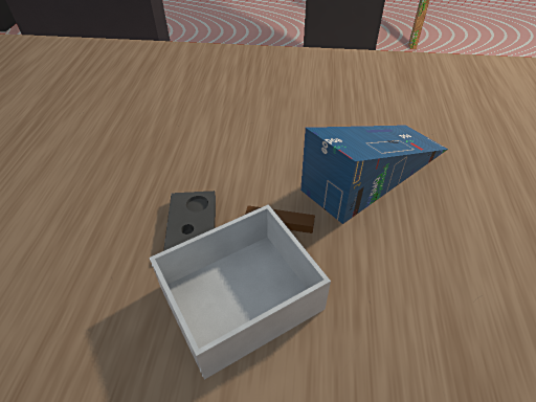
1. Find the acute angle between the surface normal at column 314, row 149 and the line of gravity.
Approx. 90°.
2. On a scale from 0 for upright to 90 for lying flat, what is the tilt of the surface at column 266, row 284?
Approx. 90°.
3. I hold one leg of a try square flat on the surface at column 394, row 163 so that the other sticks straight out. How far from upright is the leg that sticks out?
Approx. 90°.
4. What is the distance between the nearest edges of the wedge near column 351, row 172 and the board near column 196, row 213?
Approx. 9 centimetres.
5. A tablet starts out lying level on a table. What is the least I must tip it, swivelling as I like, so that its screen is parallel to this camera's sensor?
Approx. 43°.
